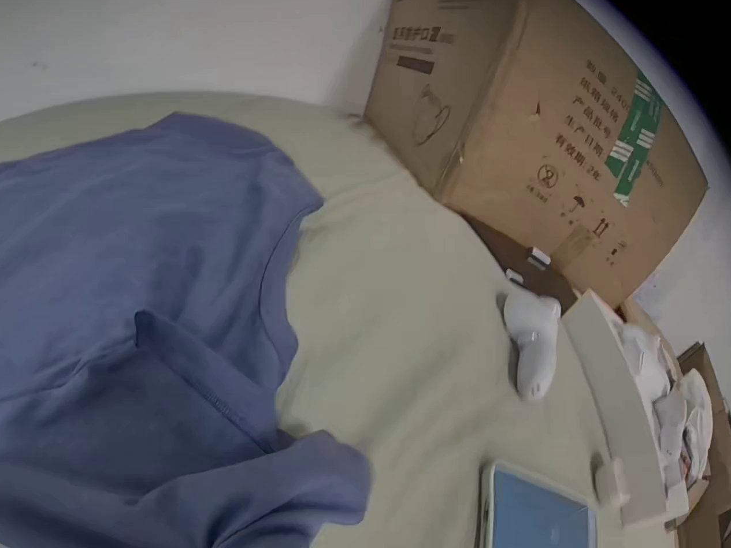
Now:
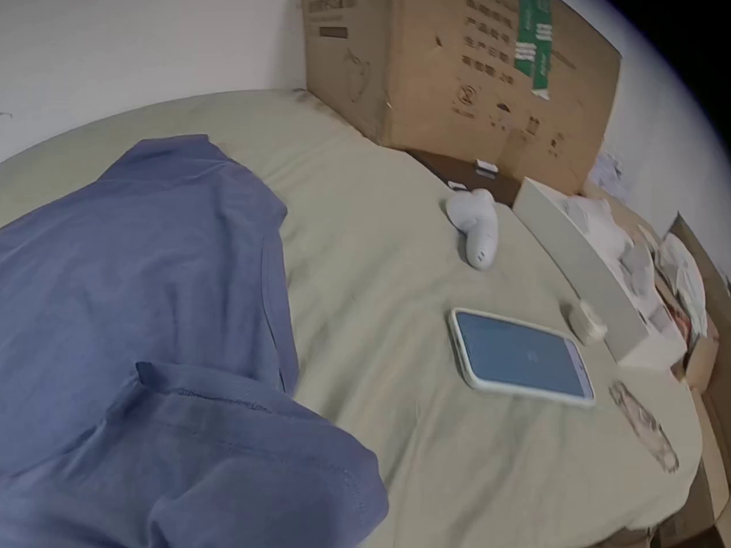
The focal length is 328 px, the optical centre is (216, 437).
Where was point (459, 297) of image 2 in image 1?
[501, 442]
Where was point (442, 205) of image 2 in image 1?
[500, 301]
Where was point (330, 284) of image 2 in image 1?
[352, 393]
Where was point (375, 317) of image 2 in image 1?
[400, 462]
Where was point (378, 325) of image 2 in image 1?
[400, 476]
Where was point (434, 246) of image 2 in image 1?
[485, 358]
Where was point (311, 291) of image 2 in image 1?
[323, 401]
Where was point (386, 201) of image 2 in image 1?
[440, 278]
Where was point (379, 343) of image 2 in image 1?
[395, 508]
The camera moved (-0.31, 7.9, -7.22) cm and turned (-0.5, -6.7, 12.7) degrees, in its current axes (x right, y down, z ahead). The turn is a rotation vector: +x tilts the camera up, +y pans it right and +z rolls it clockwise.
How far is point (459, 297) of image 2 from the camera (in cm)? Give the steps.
Same point in image 1: (501, 442)
Lens distortion: too large to triangulate
Depth ≈ 22.0 cm
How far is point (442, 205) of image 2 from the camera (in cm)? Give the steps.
Same point in image 1: (500, 301)
Lens distortion: too large to triangulate
Depth ≈ 27.1 cm
